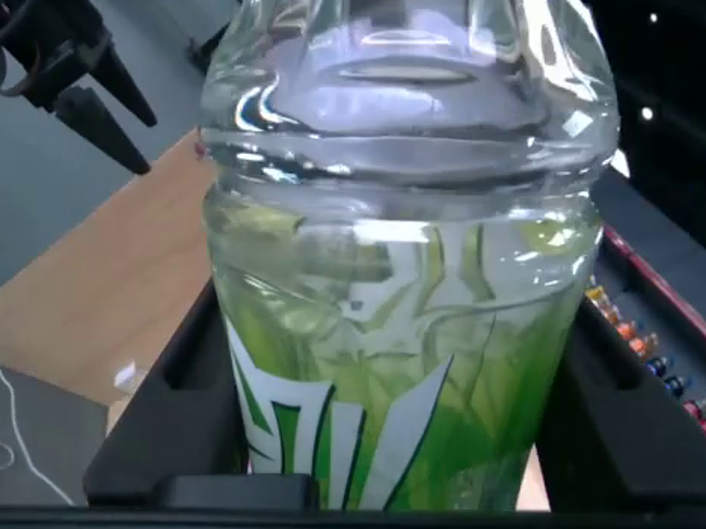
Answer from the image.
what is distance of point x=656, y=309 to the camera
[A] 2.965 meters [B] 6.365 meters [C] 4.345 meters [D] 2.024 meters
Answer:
D
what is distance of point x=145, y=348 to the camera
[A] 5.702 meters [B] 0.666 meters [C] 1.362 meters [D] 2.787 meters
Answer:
C
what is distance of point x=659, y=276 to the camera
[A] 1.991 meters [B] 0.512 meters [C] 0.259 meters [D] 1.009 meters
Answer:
A
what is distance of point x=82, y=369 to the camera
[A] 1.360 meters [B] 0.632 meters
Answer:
A
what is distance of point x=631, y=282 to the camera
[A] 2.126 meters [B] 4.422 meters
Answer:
A
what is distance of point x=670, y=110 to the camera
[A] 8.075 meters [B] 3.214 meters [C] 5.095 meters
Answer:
B
